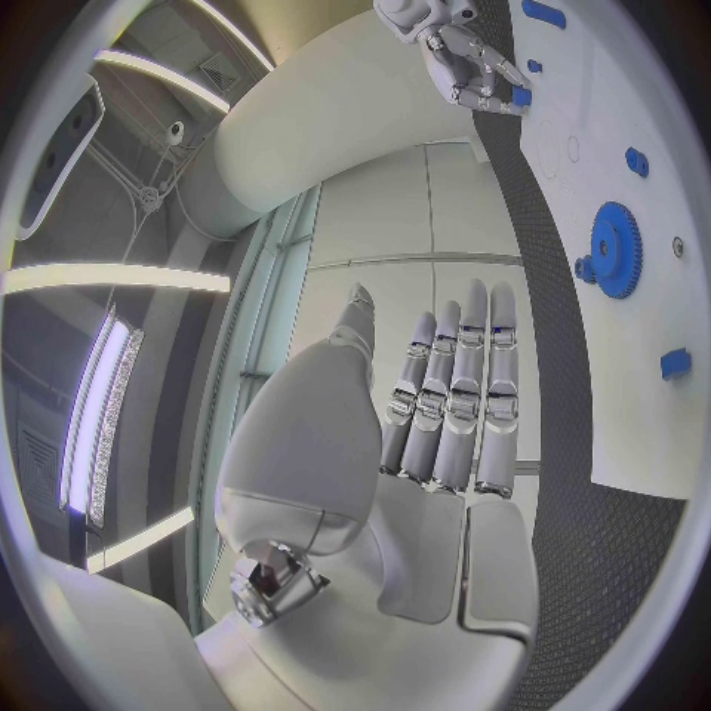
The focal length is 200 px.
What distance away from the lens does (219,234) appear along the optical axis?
1445mm

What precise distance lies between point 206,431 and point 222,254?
1.34 meters

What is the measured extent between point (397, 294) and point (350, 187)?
0.82 metres

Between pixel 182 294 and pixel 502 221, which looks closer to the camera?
pixel 502 221

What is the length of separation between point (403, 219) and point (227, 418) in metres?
2.00

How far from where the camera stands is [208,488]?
1447 millimetres

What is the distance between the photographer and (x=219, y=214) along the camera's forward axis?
49.01 inches

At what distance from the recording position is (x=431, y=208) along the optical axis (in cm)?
101.4

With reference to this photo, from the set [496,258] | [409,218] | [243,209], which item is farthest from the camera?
[243,209]

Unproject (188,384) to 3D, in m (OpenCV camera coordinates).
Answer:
(-1.497, 0.190, 1.395)

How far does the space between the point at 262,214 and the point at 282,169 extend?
446mm

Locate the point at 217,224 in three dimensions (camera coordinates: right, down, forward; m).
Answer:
(-1.211, -0.911, 1.326)

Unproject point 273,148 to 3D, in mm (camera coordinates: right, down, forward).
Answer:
(-522, -1020, 912)

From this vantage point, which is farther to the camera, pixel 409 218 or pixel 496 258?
pixel 409 218

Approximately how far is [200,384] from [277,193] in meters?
1.36

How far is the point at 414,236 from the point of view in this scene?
1.03 metres

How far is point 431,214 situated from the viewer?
1009mm

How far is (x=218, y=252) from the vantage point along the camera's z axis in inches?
61.10

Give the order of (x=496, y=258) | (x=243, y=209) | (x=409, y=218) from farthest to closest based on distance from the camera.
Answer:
(x=243, y=209)
(x=409, y=218)
(x=496, y=258)

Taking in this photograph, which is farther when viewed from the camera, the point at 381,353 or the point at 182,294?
the point at 182,294

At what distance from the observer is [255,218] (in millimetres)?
1431

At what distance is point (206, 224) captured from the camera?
128.6 centimetres

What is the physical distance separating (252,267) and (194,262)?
0.56m
